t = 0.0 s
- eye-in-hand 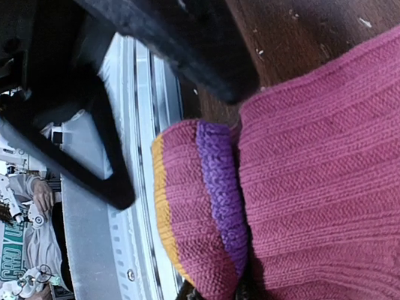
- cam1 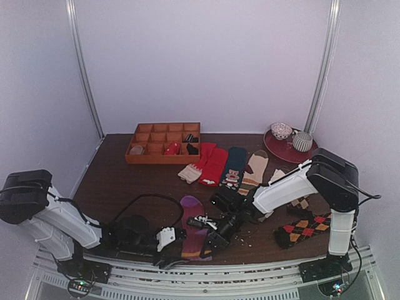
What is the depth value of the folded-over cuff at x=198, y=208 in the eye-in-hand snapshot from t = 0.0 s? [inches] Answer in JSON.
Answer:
{"result_in": 3.1}
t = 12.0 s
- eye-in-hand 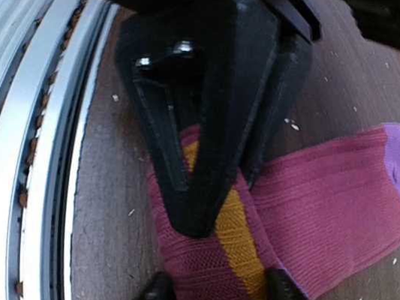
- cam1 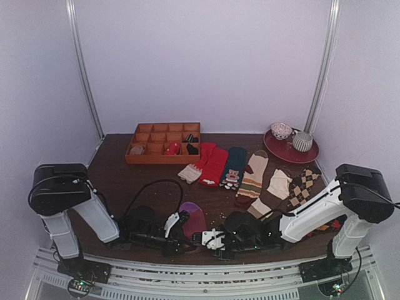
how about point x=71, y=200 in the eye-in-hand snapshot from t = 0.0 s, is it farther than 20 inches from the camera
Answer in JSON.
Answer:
{"result": false}
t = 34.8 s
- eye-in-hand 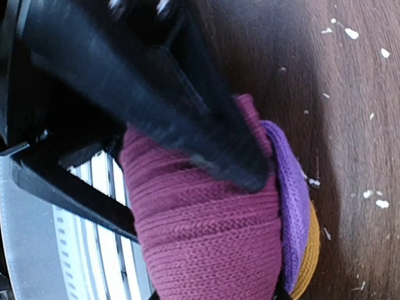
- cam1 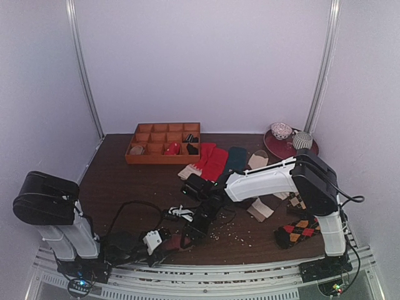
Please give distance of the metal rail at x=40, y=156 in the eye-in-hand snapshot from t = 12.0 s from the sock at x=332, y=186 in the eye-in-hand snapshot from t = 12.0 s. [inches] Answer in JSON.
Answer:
{"result_in": 6.2}
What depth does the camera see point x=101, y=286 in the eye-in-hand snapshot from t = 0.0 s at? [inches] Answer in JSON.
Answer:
{"result_in": 10.8}
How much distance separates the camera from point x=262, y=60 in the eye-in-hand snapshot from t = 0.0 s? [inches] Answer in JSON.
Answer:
{"result_in": 3.8}
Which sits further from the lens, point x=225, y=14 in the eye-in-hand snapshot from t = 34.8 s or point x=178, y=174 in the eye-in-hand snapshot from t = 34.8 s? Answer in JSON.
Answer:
{"result": "point x=225, y=14 in the eye-in-hand snapshot from t = 34.8 s"}
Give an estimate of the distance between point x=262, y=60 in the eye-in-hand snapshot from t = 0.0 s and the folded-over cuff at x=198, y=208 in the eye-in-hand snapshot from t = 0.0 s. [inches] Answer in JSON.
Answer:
{"result_in": 2.5}
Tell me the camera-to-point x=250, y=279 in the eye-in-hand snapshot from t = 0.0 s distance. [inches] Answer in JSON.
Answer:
{"result_in": 3.1}
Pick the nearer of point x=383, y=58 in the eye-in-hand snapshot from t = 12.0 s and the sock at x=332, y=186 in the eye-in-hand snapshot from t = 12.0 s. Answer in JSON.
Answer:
{"result": "sock at x=332, y=186 in the eye-in-hand snapshot from t = 12.0 s"}
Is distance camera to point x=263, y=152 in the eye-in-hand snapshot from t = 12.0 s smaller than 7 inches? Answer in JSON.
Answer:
{"result": true}
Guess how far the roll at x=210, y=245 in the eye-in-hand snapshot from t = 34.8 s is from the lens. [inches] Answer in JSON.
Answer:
{"result_in": 2.3}
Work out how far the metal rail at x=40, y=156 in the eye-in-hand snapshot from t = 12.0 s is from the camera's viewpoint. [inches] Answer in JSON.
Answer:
{"result_in": 4.4}
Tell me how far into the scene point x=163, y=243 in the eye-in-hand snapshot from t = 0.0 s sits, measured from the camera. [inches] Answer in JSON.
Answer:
{"result_in": 3.4}
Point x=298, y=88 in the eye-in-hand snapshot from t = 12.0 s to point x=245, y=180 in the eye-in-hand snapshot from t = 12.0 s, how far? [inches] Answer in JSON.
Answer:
{"result_in": 1.6}
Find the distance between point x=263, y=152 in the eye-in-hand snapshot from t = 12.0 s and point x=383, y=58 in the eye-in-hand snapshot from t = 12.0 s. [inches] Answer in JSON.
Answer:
{"result_in": 10.4}
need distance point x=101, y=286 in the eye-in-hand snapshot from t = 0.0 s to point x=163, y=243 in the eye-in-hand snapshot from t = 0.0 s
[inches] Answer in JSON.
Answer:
{"result_in": 10.2}
